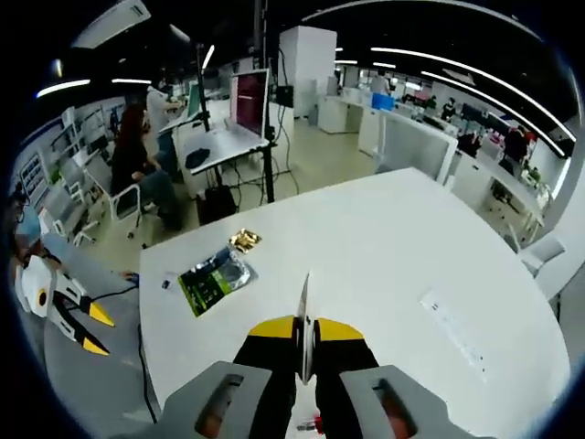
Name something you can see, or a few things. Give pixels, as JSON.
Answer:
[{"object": "tube", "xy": [304, 315]}]

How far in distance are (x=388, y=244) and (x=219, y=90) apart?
558.6 cm

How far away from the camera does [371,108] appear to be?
225.3 centimetres

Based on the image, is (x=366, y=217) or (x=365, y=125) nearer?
(x=366, y=217)

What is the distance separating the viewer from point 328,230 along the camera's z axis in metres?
0.487

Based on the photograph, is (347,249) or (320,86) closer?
(347,249)

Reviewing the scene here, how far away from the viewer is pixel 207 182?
165.9 centimetres

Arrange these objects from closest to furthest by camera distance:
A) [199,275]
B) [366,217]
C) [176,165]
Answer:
[199,275] → [366,217] → [176,165]

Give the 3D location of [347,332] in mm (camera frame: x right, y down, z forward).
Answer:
(21, 50, 83)

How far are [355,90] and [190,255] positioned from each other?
10.892 feet

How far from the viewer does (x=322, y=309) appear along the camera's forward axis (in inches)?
13.27

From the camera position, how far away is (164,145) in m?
1.576

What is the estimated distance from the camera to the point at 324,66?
3148 millimetres

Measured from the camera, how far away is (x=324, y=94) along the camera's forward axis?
9.980ft

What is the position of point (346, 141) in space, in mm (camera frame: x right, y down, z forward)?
(749, -1563, 3131)

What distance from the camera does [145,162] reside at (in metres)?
1.174

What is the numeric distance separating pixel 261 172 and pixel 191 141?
141.2cm

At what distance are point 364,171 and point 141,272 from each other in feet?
8.036
